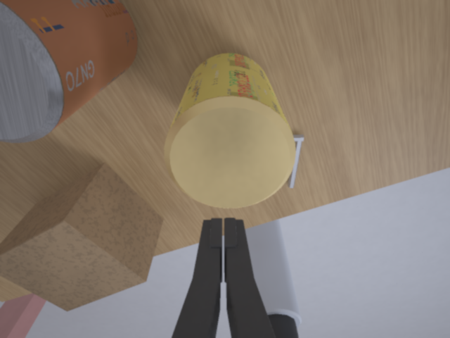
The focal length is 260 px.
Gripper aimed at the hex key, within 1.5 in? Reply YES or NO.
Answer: NO
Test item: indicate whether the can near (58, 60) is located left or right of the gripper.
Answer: Left
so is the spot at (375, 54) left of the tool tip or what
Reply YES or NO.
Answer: NO
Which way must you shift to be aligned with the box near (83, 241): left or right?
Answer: Left
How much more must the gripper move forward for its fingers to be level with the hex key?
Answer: 5.6 in
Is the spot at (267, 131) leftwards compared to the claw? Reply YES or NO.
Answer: NO
